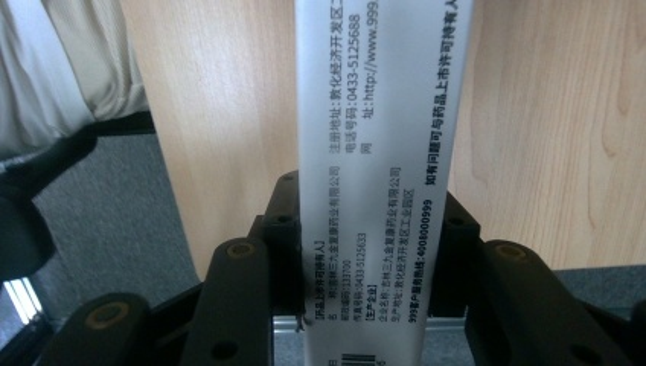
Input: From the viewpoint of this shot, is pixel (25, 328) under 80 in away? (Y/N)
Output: Y
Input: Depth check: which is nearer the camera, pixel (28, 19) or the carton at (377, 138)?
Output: The carton at (377, 138)
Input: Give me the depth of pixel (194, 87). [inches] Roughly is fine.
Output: 9 in
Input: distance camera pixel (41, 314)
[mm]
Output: 1144 mm
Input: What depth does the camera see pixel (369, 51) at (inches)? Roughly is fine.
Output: 2 in
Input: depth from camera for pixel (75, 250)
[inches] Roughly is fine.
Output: 41 in
